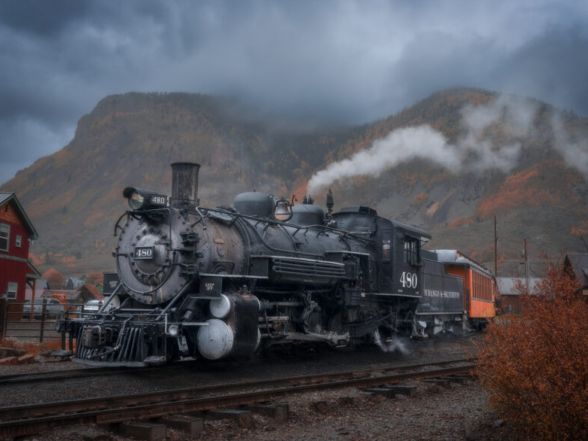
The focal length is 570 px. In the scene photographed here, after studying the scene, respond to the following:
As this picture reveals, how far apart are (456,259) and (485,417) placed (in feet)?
65.3

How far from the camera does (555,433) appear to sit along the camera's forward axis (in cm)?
560

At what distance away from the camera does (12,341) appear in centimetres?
1714

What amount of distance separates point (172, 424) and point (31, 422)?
1.54 m

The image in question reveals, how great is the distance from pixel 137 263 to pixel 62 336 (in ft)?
7.53

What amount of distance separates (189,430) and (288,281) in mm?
5964

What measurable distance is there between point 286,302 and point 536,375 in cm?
751

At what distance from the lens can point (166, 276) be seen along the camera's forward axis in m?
11.4

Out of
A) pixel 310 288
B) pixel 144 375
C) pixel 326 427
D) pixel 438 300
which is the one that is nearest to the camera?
pixel 326 427

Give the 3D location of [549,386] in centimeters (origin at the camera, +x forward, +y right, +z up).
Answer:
(599, 266, -173)

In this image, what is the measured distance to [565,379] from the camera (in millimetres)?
5723

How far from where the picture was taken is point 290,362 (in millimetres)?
14028

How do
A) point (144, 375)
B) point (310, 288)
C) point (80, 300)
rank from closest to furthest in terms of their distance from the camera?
point (144, 375) < point (310, 288) < point (80, 300)

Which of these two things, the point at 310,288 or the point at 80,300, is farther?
the point at 80,300

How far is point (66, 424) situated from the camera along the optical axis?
677 cm

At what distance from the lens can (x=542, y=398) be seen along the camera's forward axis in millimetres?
5880

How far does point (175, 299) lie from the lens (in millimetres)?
11050

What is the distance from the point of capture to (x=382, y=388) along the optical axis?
9.92 meters

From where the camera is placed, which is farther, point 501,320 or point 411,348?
point 411,348

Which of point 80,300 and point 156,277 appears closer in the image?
point 156,277

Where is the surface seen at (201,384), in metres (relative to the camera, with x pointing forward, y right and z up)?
(10.92, -1.75, -3.09)

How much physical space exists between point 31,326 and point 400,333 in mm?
16655

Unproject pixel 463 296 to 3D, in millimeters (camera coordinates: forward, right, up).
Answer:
(24894, 7339, -3314)
